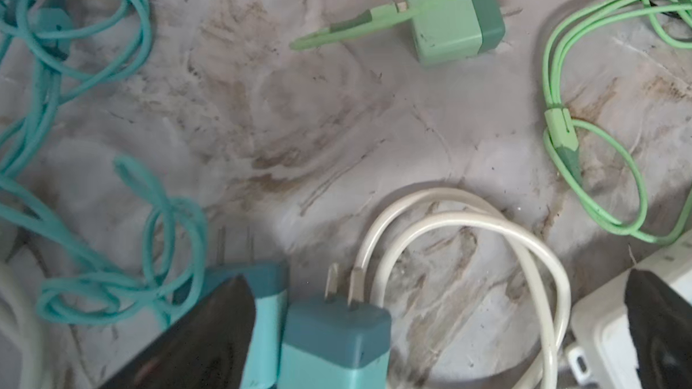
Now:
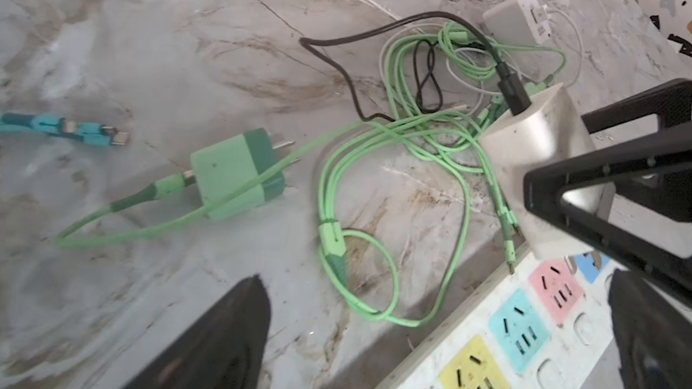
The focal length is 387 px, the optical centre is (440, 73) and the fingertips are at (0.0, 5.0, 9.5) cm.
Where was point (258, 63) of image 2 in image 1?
out of view
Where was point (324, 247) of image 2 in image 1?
[553, 135]
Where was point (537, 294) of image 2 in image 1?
out of view
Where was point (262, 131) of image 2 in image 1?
out of view
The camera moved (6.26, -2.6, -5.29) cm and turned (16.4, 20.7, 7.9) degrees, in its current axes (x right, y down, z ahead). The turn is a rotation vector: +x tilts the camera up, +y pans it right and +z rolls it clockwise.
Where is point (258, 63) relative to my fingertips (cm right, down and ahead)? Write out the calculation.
In image 1: out of view, so can't triangulate
Estimated depth ~ 31.0 cm
Right of the camera = (x - centre x) * depth / focal length = (258 - 440) * 31.0 / 387 = -14.6 cm
Down from the camera = (y - centre y) * depth / focal length = (63 - 73) * 31.0 / 387 = -0.8 cm
From the fingertips = (right, down, depth) - fingertips = (-14.6, -0.8, 31.0) - (0.0, 5.0, 9.5) = (-14.6, -5.8, 21.5) cm
Would the fingertips close on that exact spot? no
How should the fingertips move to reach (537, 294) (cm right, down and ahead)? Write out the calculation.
In image 1: out of view, so can't triangulate
Estimated depth ~ 26.4 cm
Right of the camera ~ 6.6 cm
Down from the camera ~ 14.1 cm
From the fingertips = (right, down, depth) - fingertips = (6.6, 14.1, 26.4) - (0.0, 5.0, 9.5) = (6.6, 9.1, 16.9) cm
Would the fingertips close on that exact spot? no
